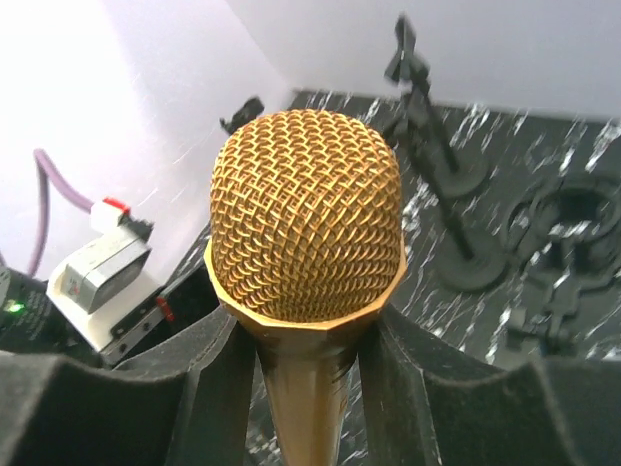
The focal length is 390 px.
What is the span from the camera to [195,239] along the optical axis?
3.261 feet

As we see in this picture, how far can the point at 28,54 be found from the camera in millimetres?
706

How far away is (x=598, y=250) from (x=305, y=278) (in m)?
0.577

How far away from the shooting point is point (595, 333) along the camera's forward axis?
47.2 centimetres

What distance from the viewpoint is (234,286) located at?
95 millimetres

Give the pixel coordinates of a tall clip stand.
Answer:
(432,125)

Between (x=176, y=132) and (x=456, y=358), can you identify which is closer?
(x=456, y=358)

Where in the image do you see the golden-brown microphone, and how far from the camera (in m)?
(306, 215), 0.083 m

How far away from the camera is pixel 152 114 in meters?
0.879

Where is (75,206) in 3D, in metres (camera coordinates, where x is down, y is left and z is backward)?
(-0.056, 0.498, -0.827)

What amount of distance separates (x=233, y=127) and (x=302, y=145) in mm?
570

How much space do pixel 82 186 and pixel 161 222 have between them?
197 mm

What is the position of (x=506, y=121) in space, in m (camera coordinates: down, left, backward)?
(-0.197, -0.347, -0.690)

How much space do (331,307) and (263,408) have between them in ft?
2.098

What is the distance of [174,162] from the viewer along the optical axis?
94.7cm

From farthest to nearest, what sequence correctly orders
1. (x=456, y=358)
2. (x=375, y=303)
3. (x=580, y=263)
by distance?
(x=580, y=263)
(x=375, y=303)
(x=456, y=358)

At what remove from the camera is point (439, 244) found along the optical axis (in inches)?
25.23

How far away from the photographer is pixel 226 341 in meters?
0.088

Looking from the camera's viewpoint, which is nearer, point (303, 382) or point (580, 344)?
point (303, 382)
